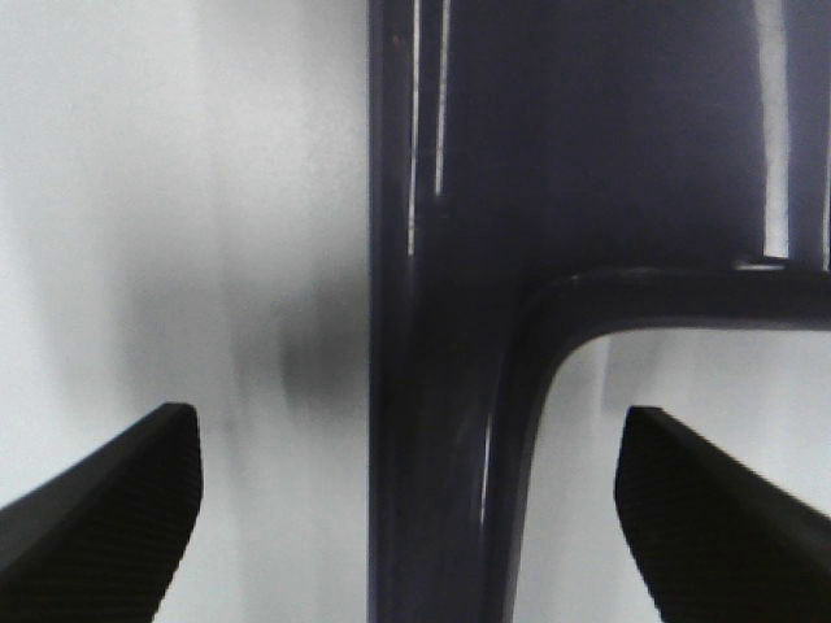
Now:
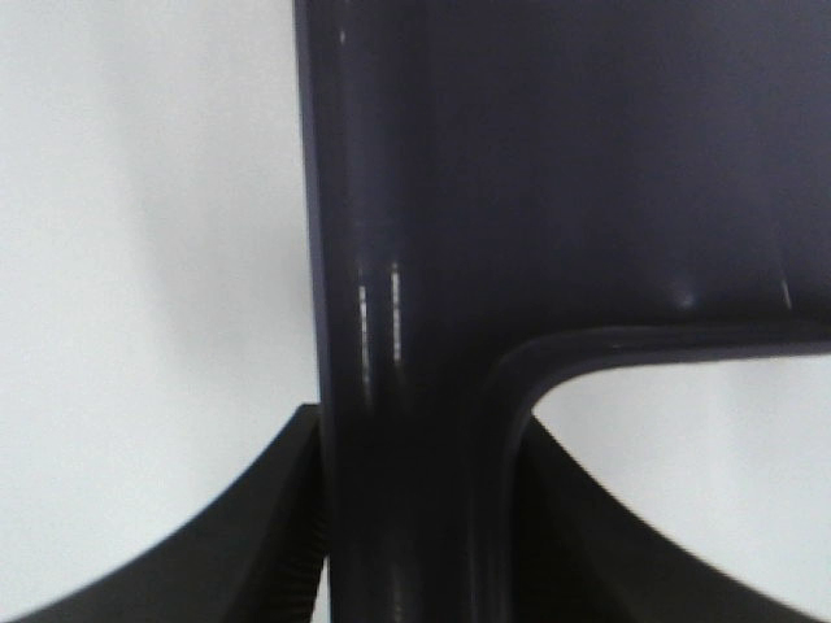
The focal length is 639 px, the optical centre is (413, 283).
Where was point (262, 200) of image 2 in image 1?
[164, 233]
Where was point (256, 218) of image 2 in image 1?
[156, 256]
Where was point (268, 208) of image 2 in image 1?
[171, 243]
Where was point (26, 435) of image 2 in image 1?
out of view
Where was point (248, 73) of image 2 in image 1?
[135, 61]
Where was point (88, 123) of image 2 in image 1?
out of view
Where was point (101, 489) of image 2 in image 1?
out of view
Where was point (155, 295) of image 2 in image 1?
[26, 351]
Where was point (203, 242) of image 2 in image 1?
[85, 285]
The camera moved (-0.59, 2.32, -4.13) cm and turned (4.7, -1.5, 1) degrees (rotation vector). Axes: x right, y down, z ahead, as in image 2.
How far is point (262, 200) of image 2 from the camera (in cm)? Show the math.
In image 1: (164, 233)
Lens distortion: small
Corrected for the turn = (164, 233) rotated by (-4.7, 1.5, -1) degrees = (183, 290)
Shift in y = 290 − 200 = 90 px
Pixels from centre = 290 − 283 = 7 px
Depth = (focal length × move down − pixels from centre × move ahead) / shift = (639 × 2.32 − 7 × (-4.13)) / 90 = (1482.48 − (-28.91)) / 90 = 1511.39 / 90 = 16.8 cm
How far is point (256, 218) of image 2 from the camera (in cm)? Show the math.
In image 1: (156, 256)
Lens distortion: small
Corrected for the turn = (156, 256) rotated by (-4.7, 1.5, -1) degrees = (175, 313)
Shift in y = 313 − 218 = 95 px
Pixels from centre = 313 − 283 = 30 px
Depth = (focal length × move down − pixels from centre × move ahead) / shift = (639 × 2.32 − 30 × (-4.13)) / 95 = (1482.48 − (-123.9)) / 95 = 1606.38 / 95 = 16.9 cm
